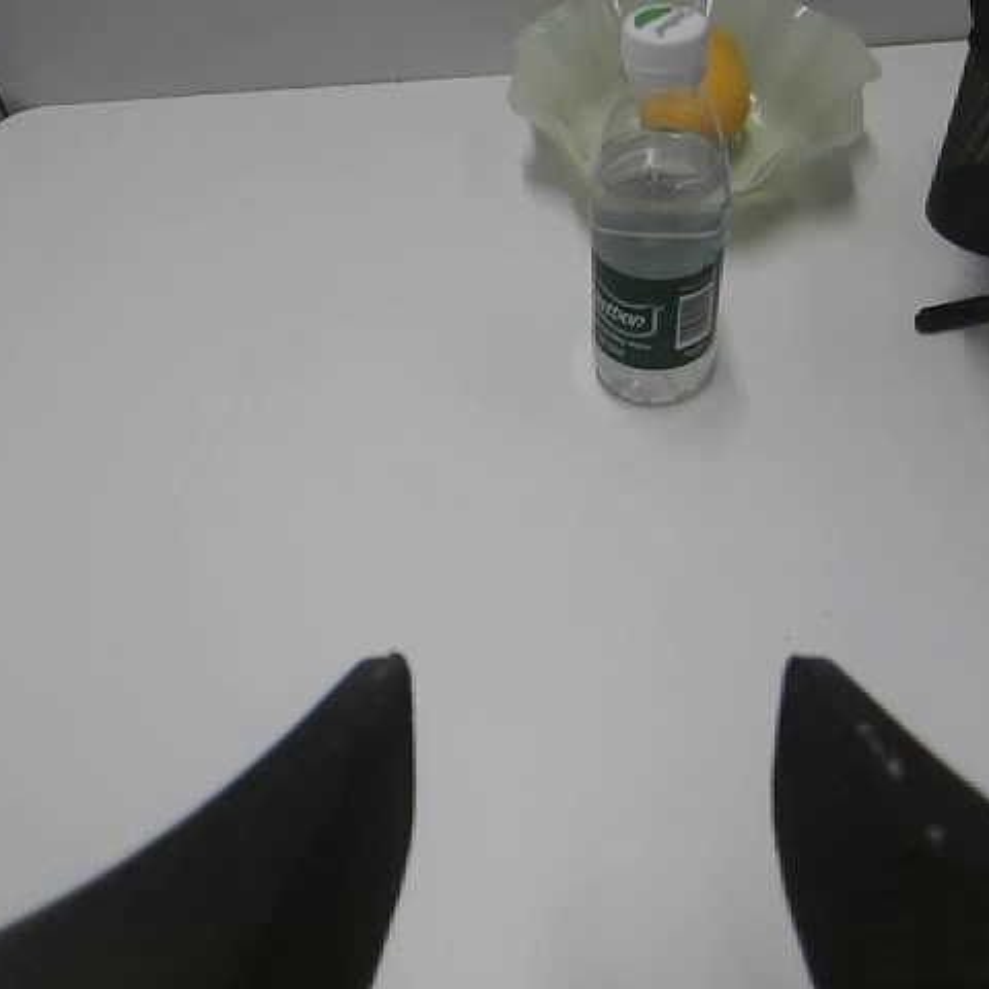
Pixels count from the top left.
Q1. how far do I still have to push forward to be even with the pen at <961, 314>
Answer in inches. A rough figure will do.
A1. 16 inches or so.

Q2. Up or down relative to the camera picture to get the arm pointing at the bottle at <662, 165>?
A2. Move up in the image.

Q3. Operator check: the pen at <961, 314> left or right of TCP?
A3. Right, as far as I can tell.

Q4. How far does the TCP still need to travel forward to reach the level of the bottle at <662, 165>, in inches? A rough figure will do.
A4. About 12 inches along the axis.

